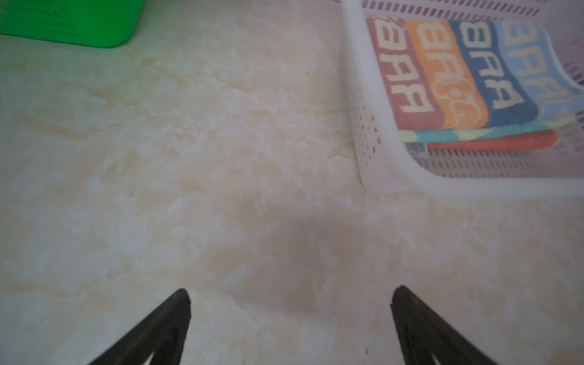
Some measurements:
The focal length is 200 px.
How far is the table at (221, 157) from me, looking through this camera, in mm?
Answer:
220
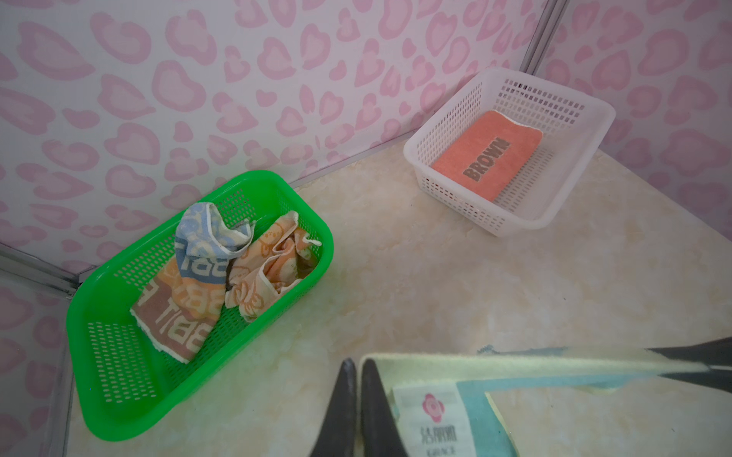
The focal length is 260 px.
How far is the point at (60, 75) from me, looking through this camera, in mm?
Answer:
321
